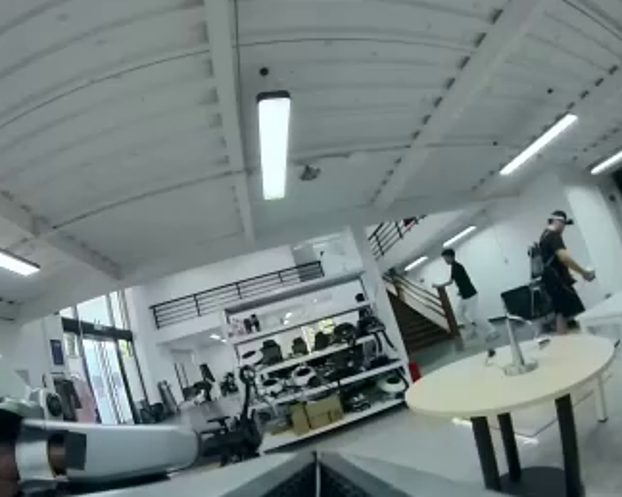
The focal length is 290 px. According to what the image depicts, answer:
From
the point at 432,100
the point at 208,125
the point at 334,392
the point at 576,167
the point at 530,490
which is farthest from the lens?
the point at 576,167

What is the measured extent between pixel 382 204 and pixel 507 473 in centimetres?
365.9

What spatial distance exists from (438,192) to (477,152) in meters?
1.12

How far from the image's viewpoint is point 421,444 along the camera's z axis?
201.1 cm

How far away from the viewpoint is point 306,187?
353.1 centimetres

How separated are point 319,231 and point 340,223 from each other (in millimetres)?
347

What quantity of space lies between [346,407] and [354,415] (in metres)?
0.20

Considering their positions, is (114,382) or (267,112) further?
(114,382)

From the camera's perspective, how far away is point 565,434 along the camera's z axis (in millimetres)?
820

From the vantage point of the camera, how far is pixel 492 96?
8.562 ft

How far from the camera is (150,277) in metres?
3.69

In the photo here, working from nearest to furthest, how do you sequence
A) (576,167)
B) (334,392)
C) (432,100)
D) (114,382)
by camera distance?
(432,100)
(334,392)
(576,167)
(114,382)

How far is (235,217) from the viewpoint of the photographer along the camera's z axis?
3628 mm

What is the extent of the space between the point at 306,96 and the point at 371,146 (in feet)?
3.66

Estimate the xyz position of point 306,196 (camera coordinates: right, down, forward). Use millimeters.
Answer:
(-62, -667, 3742)

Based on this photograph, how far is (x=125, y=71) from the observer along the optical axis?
1.51m

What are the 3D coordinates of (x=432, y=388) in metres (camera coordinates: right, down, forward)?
(0.591, 0.655, 1.196)

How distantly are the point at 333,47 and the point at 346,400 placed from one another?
136.69 inches

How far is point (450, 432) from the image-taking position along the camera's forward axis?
2032 millimetres

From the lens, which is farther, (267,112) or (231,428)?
(231,428)

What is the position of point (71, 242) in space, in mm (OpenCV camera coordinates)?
(-2605, -177, 2700)

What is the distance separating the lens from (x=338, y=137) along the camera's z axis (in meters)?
2.83

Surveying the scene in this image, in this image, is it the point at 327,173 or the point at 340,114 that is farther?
the point at 327,173
